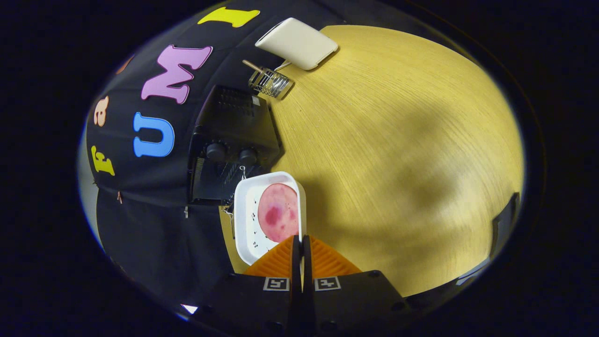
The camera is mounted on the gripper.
How far into the scene is the point at (378, 234), counting from the camera? Answer: ~17.4 centimeters
Estimate how far from the lens the point at (330, 98) is. Answer: ~24.0 centimeters
What distance separates the point at (415, 125) from the camera? Answer: ~14.1 centimeters
Tell me the distance between the camera and the point at (371, 169). Answer: ~18.9 centimeters
Is the point at (225, 203) nearer the camera than the point at (298, 177) is? Return a boolean. Answer: false
Determine whether the point at (284, 114) is located at a distance greater than 60 centimeters from the camera. Return a boolean. Answer: false
